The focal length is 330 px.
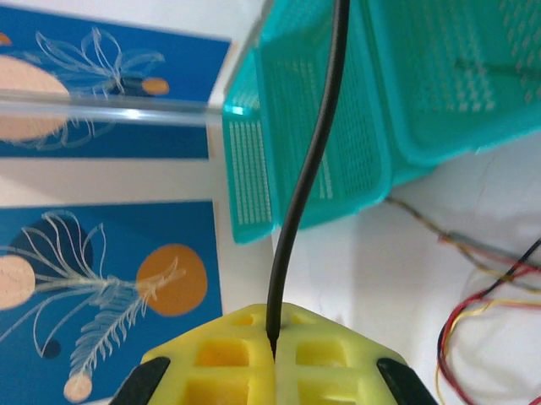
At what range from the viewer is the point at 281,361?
0.06m

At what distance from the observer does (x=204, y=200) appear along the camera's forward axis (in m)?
0.85

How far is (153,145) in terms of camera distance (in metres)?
0.83

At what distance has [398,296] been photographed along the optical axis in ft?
1.42

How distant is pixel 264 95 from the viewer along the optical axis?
0.56 m

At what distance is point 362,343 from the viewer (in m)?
0.07

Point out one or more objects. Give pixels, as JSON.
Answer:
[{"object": "black cable", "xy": [309, 160]}]

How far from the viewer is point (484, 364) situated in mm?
326

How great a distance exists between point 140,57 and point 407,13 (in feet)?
1.78

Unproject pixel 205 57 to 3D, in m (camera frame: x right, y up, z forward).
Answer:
(-0.131, 0.301, 0.687)

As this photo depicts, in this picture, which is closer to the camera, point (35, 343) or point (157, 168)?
point (35, 343)

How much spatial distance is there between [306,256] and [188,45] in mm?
477

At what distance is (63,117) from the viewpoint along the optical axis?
771mm

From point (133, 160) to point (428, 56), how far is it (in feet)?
2.29

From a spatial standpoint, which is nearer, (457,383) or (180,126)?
(457,383)

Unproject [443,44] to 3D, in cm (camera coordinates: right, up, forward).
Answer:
(15.8, 14.4, 29.8)

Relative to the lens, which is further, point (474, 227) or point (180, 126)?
point (180, 126)

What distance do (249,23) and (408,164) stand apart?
0.45 m
